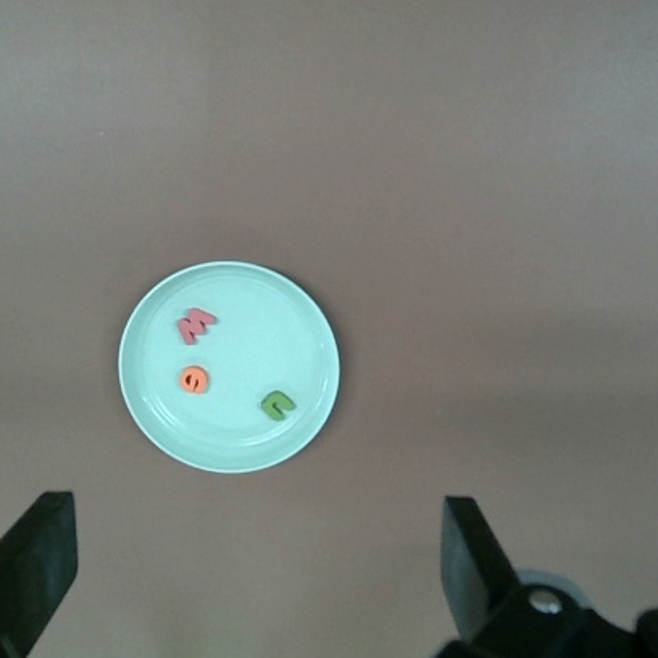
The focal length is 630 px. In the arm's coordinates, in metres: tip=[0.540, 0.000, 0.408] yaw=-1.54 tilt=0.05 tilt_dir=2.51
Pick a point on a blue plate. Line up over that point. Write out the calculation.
Blue plate: at (266, 344)
Where the gripper would land: (302, 279)
Offset right in the picture ≈ -0.034 m
Offset up in the picture ≈ -0.060 m
Picture right, in the arm's axes = (cos(yaw), sin(yaw)) = (cos(-1.54), sin(-1.54)) = (0.031, -1.000)
Picture up, in the arm's axes = (-sin(yaw), cos(yaw)) = (1.000, 0.031)
Move = offset right · picture right + offset up · picture up = -0.034 · (0.031, -1.000) + (-0.060) · (1.000, 0.031) = (-0.061, 0.032) m
Target = tip + move = (0.540, 0.000) + (-0.061, 0.032) = (0.479, 0.032) m
Length of the move = √((-0.061)² + 0.032²) = 0.069 m
Already lined up (within 0.02 m)? 0.069 ≥ 0.02, so no
